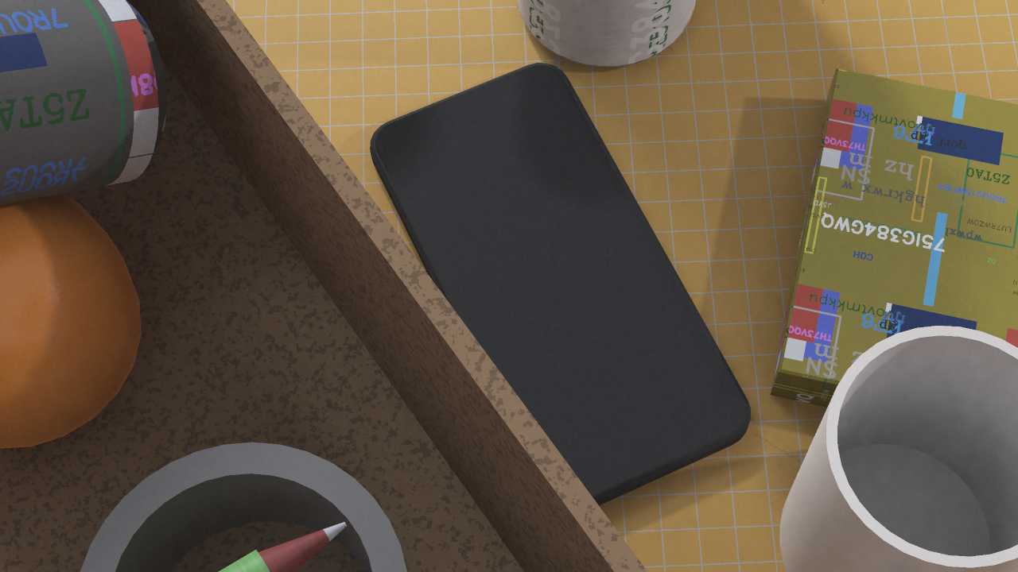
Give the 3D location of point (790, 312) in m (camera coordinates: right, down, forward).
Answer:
(0.091, 0.009, 0.567)

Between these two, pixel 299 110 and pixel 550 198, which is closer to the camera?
pixel 299 110

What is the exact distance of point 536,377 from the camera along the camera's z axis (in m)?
0.57

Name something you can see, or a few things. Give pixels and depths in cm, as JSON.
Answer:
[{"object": "phone", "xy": [561, 278], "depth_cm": 58.8}]

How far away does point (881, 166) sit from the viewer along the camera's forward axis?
0.59 meters

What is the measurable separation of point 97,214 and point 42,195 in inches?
3.70

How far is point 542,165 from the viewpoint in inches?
23.84

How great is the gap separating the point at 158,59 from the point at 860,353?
0.24 m

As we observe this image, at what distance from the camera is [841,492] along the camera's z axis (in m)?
0.47

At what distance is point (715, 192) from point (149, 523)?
8.90 inches

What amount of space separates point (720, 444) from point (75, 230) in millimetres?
213

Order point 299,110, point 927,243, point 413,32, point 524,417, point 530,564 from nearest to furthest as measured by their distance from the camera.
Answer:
point 524,417, point 299,110, point 530,564, point 927,243, point 413,32

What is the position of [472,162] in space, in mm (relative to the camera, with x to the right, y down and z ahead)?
(-13, -43, 606)

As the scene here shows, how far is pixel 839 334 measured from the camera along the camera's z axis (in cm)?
56.3

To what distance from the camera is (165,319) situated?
58.8 centimetres

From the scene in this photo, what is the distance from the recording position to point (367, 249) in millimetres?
483

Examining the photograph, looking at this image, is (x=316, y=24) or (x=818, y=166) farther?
(x=316, y=24)

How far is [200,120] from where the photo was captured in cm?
62.0
